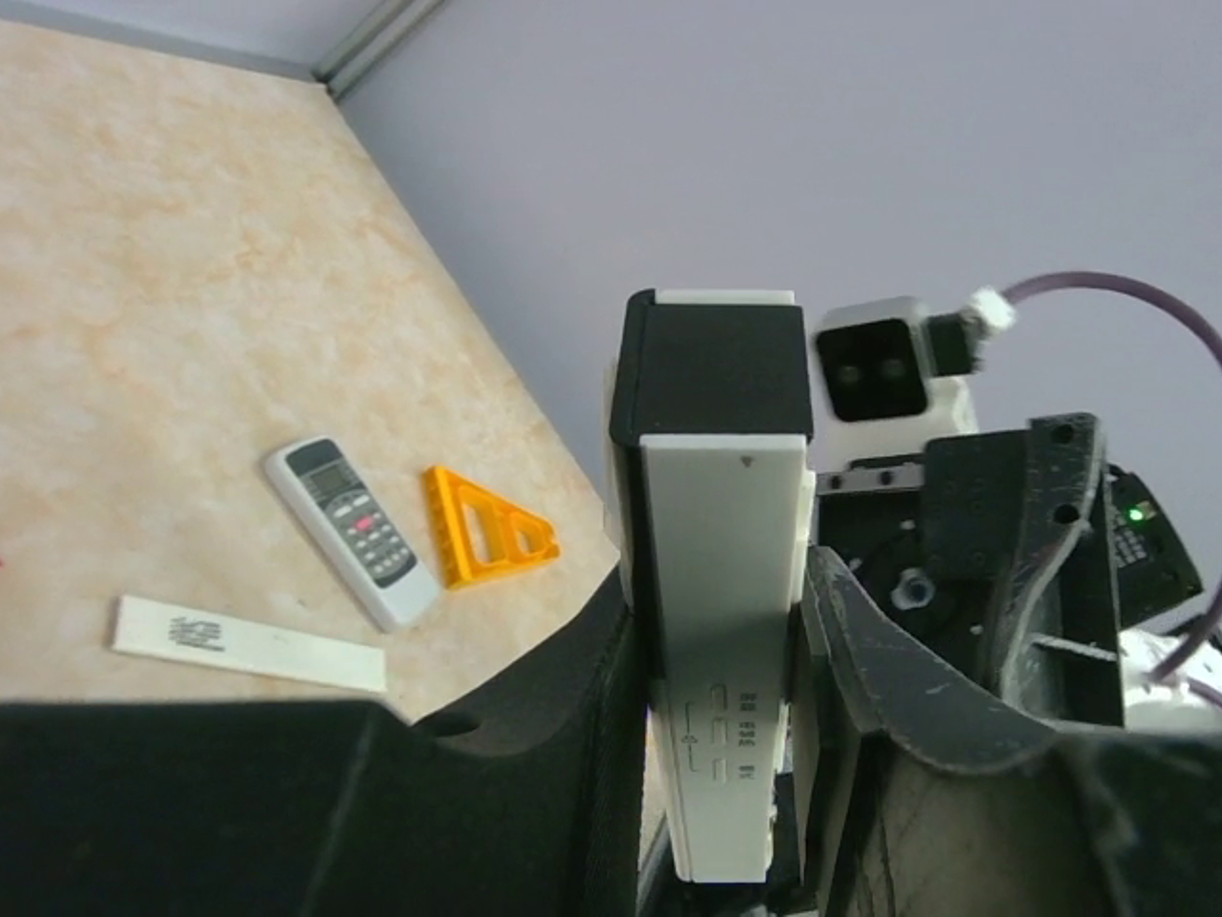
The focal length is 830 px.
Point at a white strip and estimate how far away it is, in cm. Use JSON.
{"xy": [165, 631], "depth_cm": 40.1}
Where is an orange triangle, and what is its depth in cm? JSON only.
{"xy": [520, 535], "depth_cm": 68.8}
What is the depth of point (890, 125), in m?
0.743
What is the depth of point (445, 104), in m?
0.823
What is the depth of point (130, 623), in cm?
38.9
